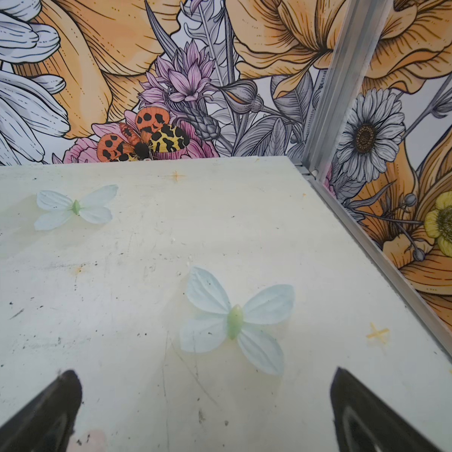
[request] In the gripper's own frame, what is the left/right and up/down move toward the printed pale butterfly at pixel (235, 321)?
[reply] right by 2.8 centimetres, down by 7.1 centimetres
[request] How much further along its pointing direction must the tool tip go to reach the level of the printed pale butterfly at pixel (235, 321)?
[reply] 10.2 centimetres
